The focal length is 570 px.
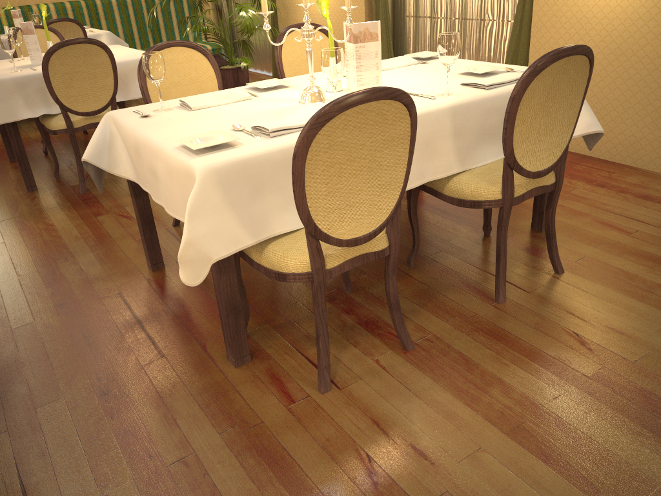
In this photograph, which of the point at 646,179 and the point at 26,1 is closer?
the point at 646,179

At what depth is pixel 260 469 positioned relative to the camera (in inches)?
63.2

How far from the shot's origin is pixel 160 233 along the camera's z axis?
10.2ft

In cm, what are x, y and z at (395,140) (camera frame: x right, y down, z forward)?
(19, -31, 167)

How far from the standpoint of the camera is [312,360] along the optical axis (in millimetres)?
2028

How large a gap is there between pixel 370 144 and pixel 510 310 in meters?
1.00

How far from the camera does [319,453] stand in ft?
5.40

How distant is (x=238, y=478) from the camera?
5.19 ft

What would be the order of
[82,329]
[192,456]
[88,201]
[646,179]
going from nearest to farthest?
[192,456]
[82,329]
[646,179]
[88,201]

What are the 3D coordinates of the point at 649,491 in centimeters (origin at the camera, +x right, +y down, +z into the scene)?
(81, 62, 146)

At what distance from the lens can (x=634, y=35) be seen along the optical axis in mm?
3276

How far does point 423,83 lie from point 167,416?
5.52ft

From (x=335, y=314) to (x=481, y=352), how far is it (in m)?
0.59

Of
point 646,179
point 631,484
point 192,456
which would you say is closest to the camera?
point 631,484

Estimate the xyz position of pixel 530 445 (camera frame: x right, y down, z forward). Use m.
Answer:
(0.56, 0.56, 1.61)

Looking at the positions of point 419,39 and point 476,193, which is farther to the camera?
point 419,39

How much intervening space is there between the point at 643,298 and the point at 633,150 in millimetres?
1606

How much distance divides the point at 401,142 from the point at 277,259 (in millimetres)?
519

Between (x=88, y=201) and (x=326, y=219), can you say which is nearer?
(x=326, y=219)

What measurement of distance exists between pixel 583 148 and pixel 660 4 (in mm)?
946

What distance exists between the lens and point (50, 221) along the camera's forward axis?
3.38 meters

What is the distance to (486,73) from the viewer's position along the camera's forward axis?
2.59m

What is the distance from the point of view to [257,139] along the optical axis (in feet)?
6.14
